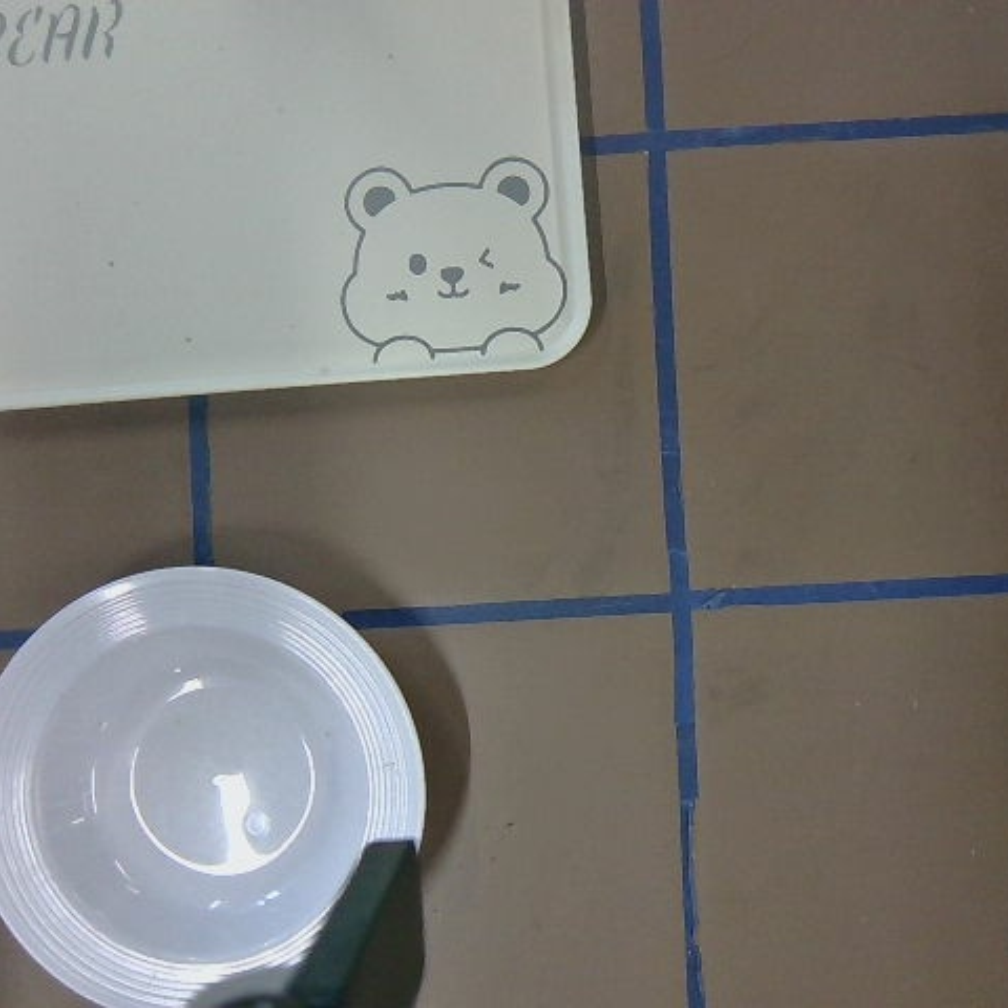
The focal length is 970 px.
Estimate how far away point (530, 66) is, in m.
0.504
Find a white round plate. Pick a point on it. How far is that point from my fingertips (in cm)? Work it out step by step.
Where the fingertips would meet: at (712, 862), depth ≈ 16.0 cm
White round plate: at (198, 746), depth ≈ 49.8 cm
Ahead = object depth - fingertip depth = 49.8 - 16.0 = 33.8 cm
Right of the fingertips ≈ -24.1 cm
Down from the fingertips ≈ 6.8 cm
Total distance = sqrt(ahead^2 + right^2 + down^2) = sqrt(33.8^2 + (-24.1)^2 + 6.8^2) = 42.1 cm
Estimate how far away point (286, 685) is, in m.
0.488
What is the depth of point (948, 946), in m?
0.502
